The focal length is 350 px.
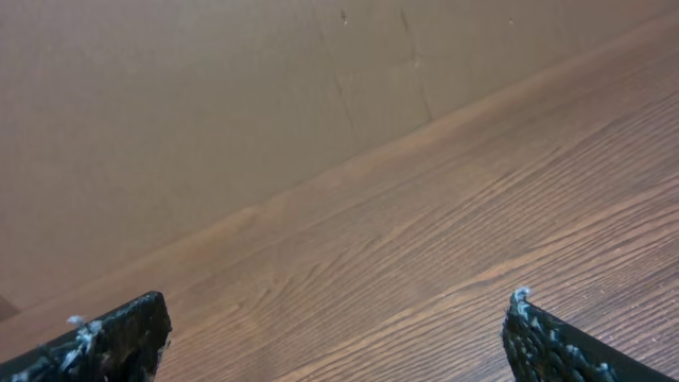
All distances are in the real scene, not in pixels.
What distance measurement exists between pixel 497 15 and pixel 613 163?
38.1 centimetres

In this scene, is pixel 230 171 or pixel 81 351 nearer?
pixel 81 351

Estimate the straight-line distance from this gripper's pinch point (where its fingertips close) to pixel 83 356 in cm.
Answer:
5.7

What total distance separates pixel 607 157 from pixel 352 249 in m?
0.305

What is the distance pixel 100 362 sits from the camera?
6.9 centimetres

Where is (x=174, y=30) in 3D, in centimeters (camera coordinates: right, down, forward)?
(-24.8, -24.1, 51.0)

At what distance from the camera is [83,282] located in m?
0.612

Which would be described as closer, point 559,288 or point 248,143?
point 559,288

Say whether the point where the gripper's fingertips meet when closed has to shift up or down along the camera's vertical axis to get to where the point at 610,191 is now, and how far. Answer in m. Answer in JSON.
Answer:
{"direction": "up", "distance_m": 0.034}

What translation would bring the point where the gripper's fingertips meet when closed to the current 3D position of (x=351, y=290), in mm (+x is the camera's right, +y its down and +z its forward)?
(12, 68, 260)

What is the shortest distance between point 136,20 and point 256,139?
24.1cm

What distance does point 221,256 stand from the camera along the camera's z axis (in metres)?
0.516

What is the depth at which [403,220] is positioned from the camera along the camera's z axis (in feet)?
1.390

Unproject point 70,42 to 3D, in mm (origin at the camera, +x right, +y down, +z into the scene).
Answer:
(-385, -212, 486)

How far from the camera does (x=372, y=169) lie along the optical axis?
57.7cm

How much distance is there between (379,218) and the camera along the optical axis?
448mm

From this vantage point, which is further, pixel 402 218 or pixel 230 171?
pixel 230 171

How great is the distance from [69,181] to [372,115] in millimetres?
519

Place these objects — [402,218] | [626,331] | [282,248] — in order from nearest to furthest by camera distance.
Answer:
[626,331] → [402,218] → [282,248]

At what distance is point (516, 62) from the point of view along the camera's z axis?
0.661 m

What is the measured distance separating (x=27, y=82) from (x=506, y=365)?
26.83 inches

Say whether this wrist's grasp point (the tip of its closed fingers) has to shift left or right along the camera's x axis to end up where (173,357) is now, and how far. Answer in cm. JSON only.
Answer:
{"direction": "left", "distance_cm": 17.9}

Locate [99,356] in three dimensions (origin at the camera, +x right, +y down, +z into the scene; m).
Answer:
(-0.049, 0.033, 0.069)

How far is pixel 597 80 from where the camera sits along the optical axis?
551 mm

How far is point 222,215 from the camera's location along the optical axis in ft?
2.072

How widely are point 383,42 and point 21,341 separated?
0.740 m

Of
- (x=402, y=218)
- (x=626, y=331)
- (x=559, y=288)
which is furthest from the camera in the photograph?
(x=402, y=218)
